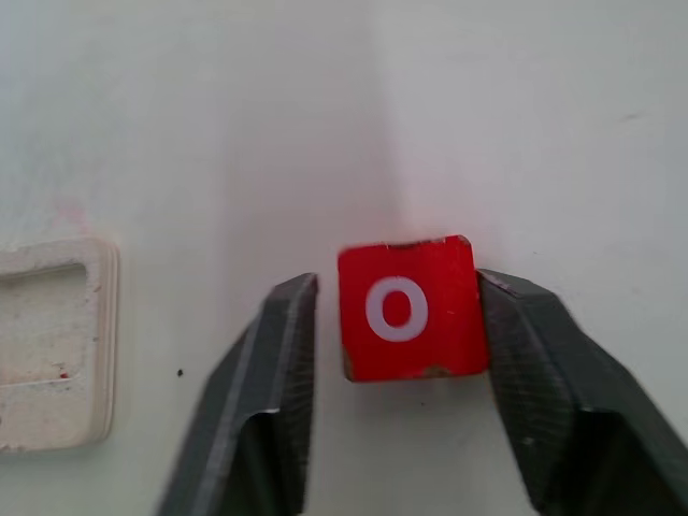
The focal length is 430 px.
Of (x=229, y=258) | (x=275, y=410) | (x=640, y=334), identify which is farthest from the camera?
(x=229, y=258)

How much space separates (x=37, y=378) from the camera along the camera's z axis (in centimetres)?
12.6

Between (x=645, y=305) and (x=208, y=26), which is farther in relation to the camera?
(x=208, y=26)

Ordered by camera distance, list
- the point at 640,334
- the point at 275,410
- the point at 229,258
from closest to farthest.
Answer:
the point at 275,410
the point at 640,334
the point at 229,258

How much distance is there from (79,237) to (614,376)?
0.473 feet

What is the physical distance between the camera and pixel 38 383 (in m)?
0.125

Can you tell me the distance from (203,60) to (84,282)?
0.081m

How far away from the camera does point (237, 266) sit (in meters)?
0.124

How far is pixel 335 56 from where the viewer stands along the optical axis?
0.129 meters

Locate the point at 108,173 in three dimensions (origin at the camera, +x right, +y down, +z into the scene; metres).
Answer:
(-0.077, -0.028, 0.140)

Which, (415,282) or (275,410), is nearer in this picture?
(275,410)

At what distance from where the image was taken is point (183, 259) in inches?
5.02

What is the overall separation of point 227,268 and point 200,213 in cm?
2.0

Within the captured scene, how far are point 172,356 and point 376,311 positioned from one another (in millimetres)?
63

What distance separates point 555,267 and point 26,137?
0.582 ft

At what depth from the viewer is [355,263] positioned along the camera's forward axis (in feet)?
0.344

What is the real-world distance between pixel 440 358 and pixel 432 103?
0.071m

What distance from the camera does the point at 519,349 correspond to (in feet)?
0.247

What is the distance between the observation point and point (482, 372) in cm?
9.2

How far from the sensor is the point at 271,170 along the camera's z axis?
12.7cm

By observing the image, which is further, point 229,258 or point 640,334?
point 229,258

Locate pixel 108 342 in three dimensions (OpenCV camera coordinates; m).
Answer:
(-0.068, 0.025, 0.124)

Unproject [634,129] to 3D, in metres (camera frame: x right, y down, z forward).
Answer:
(0.075, -0.032, 0.107)
